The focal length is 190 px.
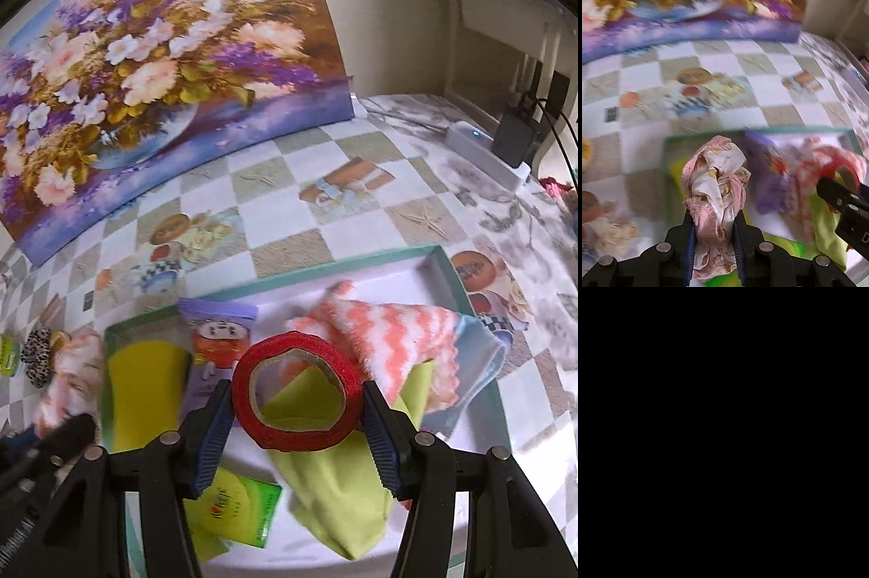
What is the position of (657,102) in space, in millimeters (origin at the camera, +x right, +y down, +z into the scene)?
(-94, -58, 247)

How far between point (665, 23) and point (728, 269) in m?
0.363

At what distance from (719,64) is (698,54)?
4.4 cm

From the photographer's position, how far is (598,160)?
19.8 centimetres

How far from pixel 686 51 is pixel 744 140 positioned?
20.9 centimetres

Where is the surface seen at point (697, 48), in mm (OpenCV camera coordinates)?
(-47, -175, 312)

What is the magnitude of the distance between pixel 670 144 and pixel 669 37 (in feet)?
0.745

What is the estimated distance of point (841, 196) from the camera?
0.402 feet

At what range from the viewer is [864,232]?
0.073 meters

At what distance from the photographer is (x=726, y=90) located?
0.276 metres

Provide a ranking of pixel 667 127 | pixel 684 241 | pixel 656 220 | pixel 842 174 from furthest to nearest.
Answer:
pixel 667 127 > pixel 656 220 > pixel 842 174 > pixel 684 241

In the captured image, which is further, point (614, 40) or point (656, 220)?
point (614, 40)

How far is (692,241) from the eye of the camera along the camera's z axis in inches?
3.34

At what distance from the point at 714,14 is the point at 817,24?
361 millimetres

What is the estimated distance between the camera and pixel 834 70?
38.5cm

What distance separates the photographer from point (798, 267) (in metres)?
0.064

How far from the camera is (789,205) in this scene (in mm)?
210

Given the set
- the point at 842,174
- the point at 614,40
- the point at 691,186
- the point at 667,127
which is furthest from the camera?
the point at 614,40

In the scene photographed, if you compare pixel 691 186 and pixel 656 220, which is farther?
pixel 656 220

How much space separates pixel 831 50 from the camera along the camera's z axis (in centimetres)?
43.8

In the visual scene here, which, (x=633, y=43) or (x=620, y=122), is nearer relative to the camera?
(x=620, y=122)

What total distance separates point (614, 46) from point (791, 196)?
37.7 centimetres

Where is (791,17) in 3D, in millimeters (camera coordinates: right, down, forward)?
(150, -283, 334)
